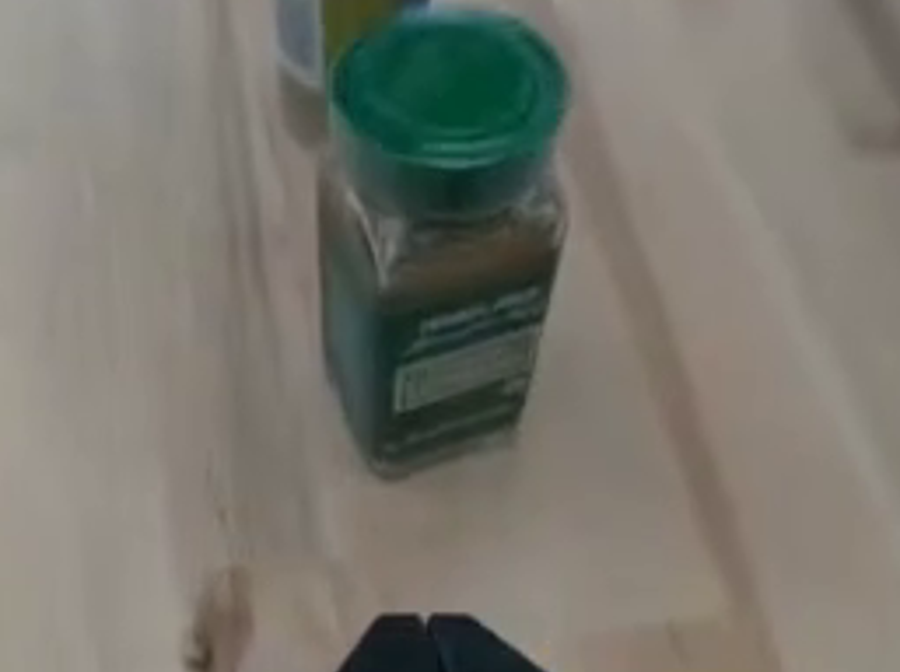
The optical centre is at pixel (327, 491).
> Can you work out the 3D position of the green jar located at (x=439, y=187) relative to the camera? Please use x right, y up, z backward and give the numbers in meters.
[0.022, 0.053, -0.209]
